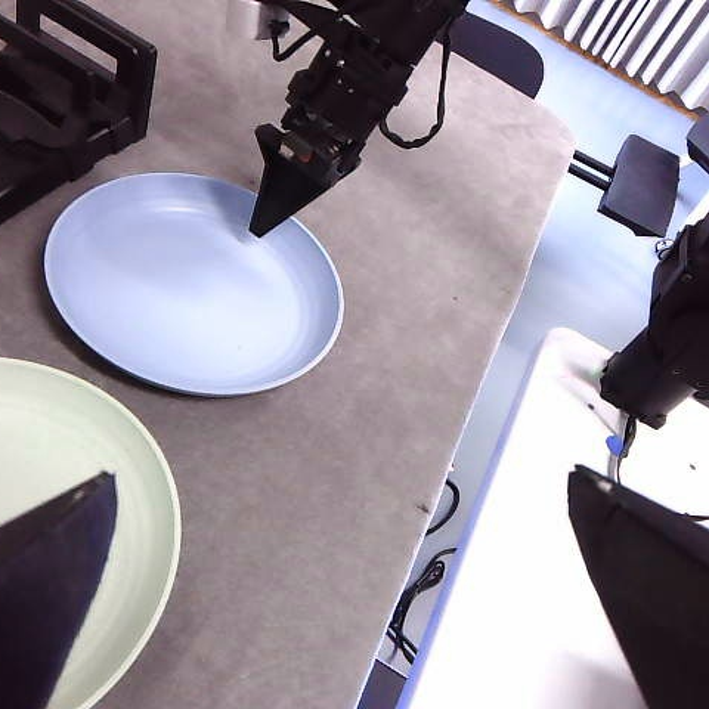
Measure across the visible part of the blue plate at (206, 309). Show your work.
Physical size ≈ 20.0 cm
Edges: (49, 236), (337, 332)
Size in pixels = √((337 − 49)² + (332 − 236)²) = 304 px
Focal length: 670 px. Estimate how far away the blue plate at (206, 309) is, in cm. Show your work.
Distance from the camera = focal length × physical size ÷ size in pixels = 670 × 20.0 ÷ 304 = 44.1 cm
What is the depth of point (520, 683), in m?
0.386
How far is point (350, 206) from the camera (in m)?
0.596
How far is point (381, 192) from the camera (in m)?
0.623
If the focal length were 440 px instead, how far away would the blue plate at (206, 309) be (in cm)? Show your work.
Distance from the camera = focal length × physical size ÷ size in pixels = 440 × 20.0 ÷ 304 = 28.9 cm
